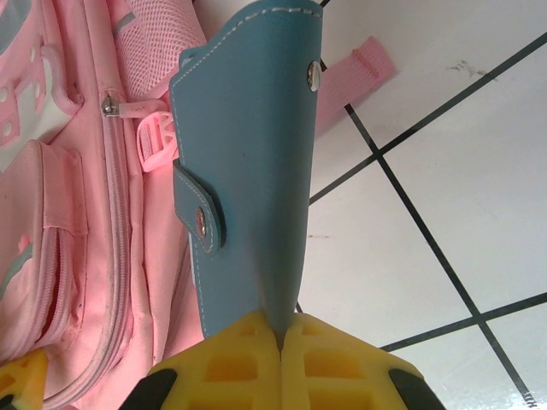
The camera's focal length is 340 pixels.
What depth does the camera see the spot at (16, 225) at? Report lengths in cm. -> It's about 23.2 cm away.
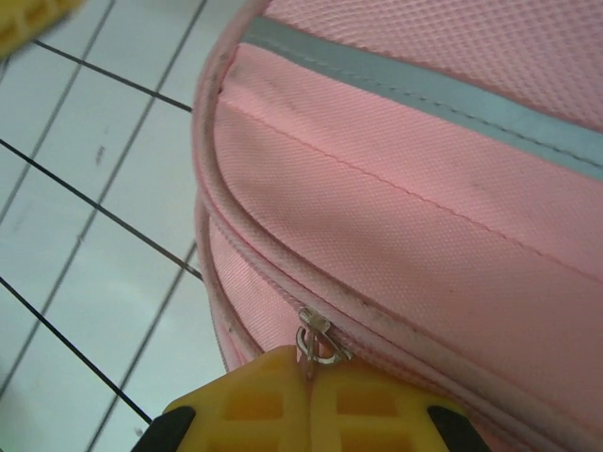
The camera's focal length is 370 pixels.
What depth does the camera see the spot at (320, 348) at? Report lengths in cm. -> It's about 8.7 cm away.
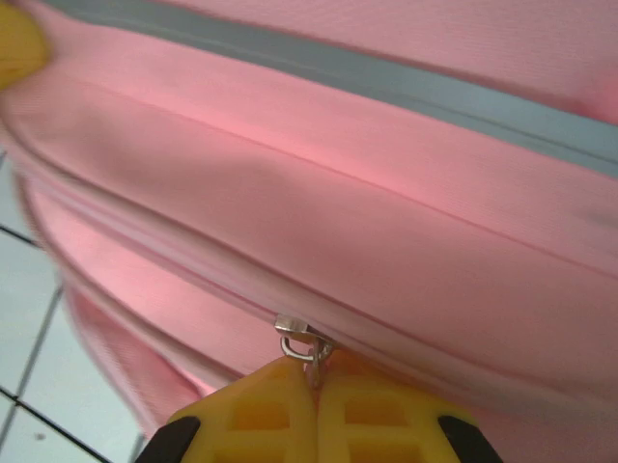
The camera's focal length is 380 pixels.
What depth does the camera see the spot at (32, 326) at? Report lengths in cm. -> It's about 25.8 cm away.
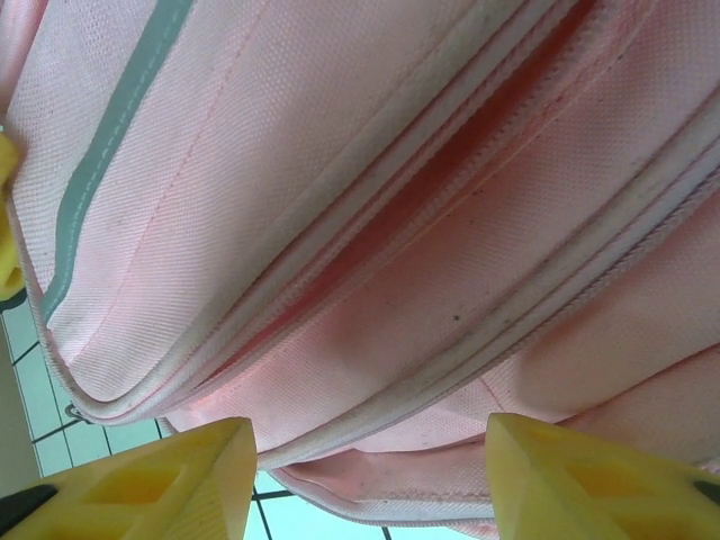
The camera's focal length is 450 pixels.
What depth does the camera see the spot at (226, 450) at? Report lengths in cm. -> It's about 7.6 cm away.
